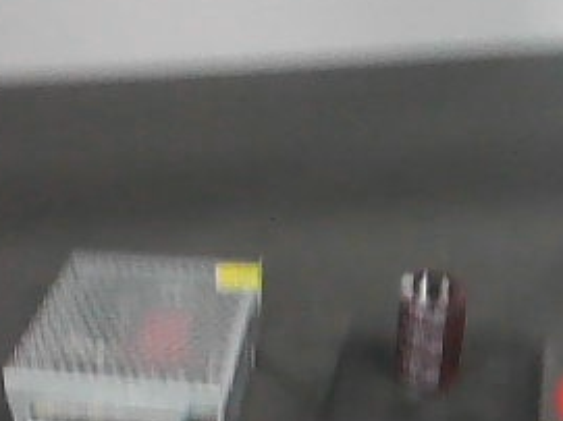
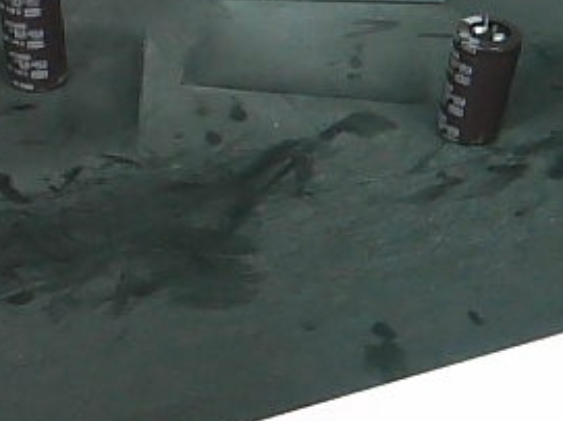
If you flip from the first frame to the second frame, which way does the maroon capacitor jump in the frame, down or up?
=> up
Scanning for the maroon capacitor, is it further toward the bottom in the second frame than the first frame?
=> no
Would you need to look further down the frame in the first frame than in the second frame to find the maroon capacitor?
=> yes
